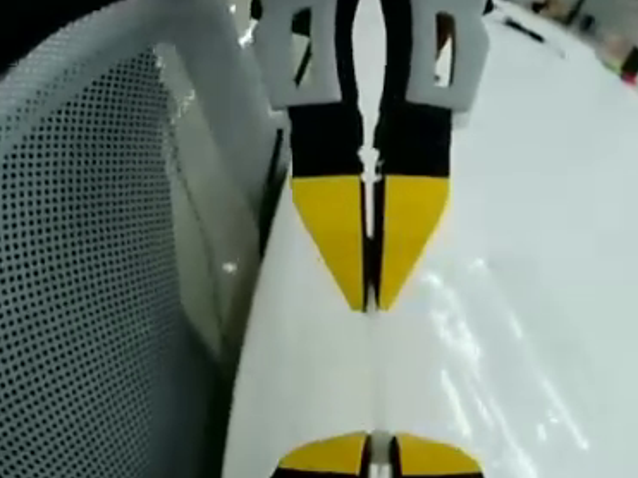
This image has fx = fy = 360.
How far away from the viewer does the spot at (250,356) sit?

Approximately 19.6 cm

how far between the spot at (169,0) and the spot at (410,398)

Approximately 27.2 cm

The spot at (539,67) and the spot at (458,248): which is further from the camera?

The spot at (539,67)

What's the camera's distance to the spot at (188,147)?

Approximately 21.6 cm

